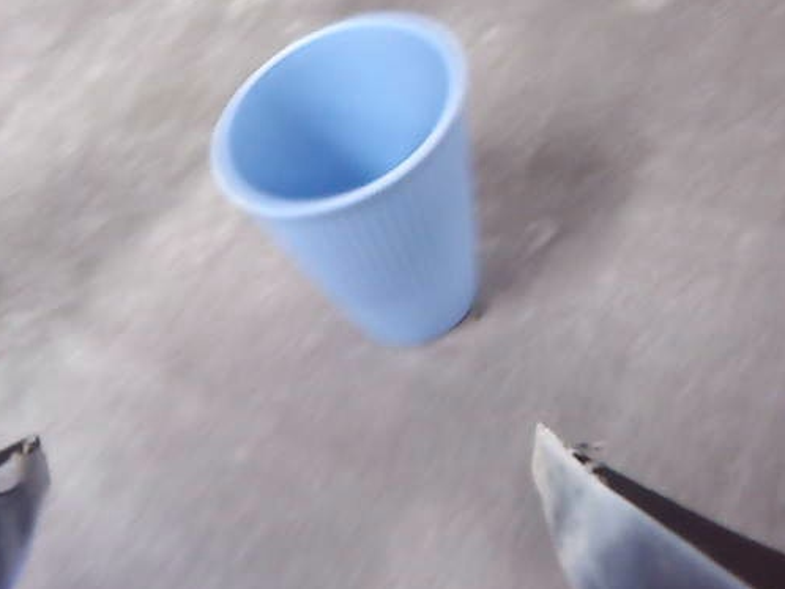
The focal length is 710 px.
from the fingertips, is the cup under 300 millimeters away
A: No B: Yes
B
